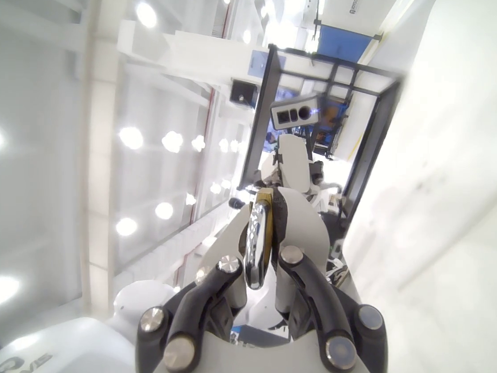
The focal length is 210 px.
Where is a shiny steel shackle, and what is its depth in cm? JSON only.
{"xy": [258, 237], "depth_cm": 10.1}
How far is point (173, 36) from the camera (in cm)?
331.4
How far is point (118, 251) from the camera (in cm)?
415.3
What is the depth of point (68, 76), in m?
2.727
